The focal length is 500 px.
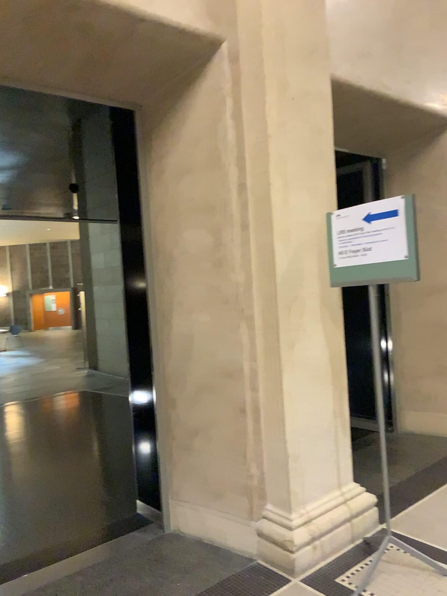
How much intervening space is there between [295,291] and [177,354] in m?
0.79

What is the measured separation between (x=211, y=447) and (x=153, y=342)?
0.70 meters

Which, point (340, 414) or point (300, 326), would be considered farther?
point (340, 414)

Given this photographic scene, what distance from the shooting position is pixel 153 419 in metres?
3.07

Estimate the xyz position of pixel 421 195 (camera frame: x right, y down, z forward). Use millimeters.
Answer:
(1755, -897, 4426)

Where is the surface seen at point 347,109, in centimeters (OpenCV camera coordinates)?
(87, -133, 353)

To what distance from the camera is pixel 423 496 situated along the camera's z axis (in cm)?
321

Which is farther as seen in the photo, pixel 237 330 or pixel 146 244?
pixel 146 244

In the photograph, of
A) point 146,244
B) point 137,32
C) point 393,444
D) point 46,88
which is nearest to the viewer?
point 137,32

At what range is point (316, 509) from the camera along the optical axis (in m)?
2.66

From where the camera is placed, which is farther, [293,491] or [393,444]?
[393,444]

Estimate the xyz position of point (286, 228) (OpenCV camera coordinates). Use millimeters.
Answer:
(324, -357, 2602)

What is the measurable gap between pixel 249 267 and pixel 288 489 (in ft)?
3.86

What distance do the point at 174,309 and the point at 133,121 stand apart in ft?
3.81

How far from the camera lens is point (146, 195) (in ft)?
9.73

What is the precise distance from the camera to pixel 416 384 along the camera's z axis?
14.8 ft

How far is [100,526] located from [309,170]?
2470mm

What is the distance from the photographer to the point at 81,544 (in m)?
2.89

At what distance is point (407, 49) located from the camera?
3770 mm

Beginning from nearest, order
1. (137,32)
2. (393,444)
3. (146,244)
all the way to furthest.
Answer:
1. (137,32)
2. (146,244)
3. (393,444)

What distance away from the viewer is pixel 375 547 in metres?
2.64

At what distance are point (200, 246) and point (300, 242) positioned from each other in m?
0.55

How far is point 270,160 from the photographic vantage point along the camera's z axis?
8.30 feet
